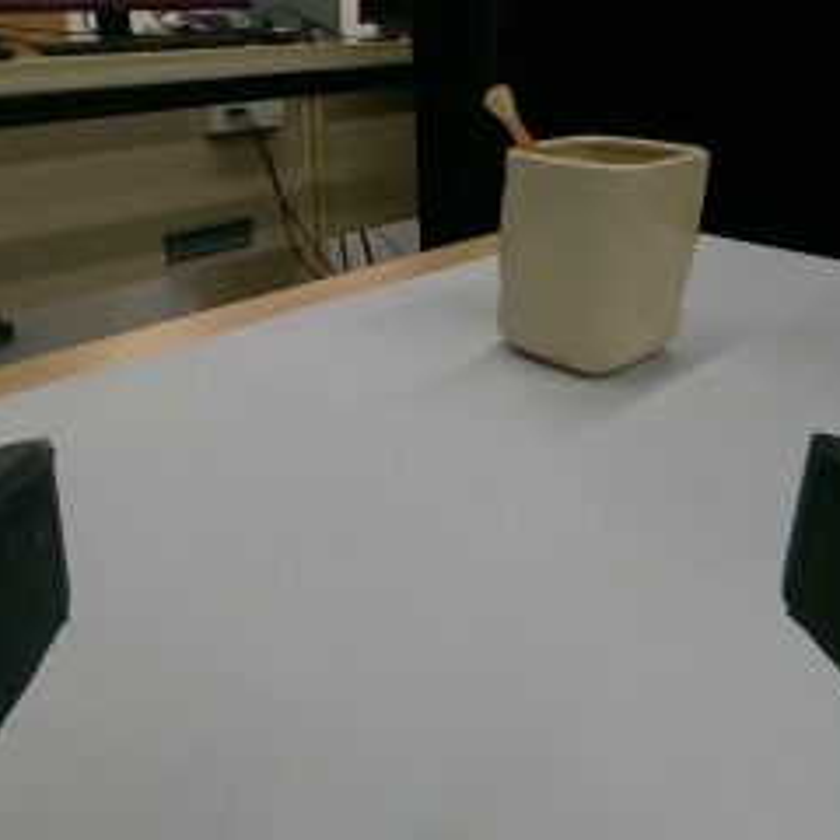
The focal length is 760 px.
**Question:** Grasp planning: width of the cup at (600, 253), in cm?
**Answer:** roughly 9.7 cm

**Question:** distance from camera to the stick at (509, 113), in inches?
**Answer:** roughly 14.6 in

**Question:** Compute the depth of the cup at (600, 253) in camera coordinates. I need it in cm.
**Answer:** roughly 36.1 cm

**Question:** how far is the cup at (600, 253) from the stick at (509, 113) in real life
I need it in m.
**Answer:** roughly 0.083 m

